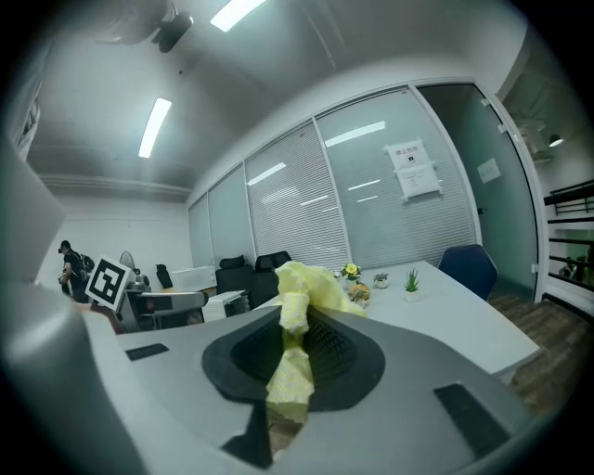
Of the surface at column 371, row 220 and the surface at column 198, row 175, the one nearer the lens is the surface at column 371, row 220.
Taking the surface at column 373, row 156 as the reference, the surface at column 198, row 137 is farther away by 31.5 inches.
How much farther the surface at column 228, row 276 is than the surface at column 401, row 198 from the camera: 25.2 inches.
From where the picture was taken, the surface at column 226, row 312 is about 40.4 inches away.
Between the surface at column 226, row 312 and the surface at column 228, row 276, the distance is 24.4 inches.
